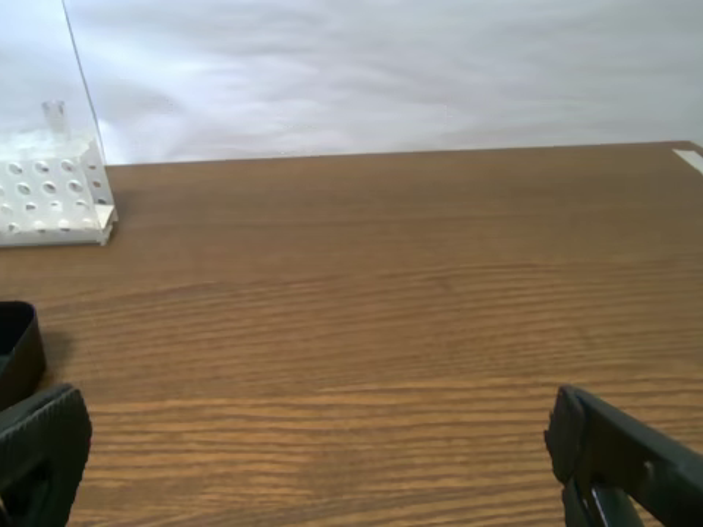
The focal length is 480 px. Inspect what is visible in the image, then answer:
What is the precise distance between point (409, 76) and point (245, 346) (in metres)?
0.395

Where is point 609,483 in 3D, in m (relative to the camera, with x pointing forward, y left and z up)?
(0.083, -0.043, -0.037)

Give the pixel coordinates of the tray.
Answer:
(13, 344)

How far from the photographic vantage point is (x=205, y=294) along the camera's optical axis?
0.381 m

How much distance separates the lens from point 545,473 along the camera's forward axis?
0.264 metres

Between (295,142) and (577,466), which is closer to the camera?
(577,466)

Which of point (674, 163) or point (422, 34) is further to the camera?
point (674, 163)

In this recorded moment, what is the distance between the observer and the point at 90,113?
543 mm

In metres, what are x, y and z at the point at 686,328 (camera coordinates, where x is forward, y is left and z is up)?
(0.364, -0.242, -0.047)

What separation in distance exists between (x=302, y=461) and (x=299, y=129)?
43.1 cm

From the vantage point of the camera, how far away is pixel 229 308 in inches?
14.50

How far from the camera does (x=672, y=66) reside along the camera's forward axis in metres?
0.611

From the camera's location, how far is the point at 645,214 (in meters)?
0.505

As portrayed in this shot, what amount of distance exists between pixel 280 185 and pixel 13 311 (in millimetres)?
309

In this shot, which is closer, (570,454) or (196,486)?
(570,454)

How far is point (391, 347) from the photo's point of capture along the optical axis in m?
0.339

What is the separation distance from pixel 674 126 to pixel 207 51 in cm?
60.3

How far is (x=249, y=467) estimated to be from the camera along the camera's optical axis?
0.258 m

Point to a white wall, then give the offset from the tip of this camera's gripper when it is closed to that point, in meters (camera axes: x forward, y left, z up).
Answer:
(437,73), offset (0.478, -0.107, 0.256)
